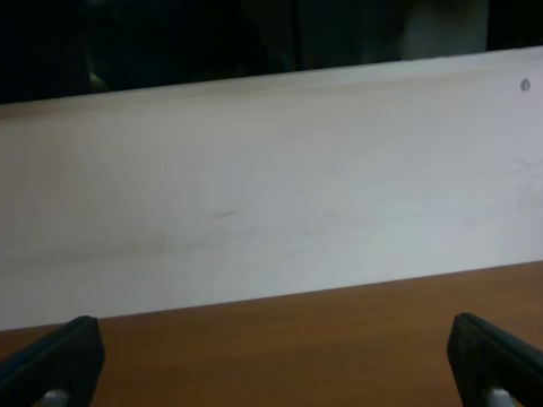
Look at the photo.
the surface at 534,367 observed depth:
2.5 in
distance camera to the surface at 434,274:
27.2 in
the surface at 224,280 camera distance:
26.3 in
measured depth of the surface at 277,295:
26.9 in
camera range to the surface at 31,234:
24.5 in
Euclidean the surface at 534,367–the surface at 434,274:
27.1 in
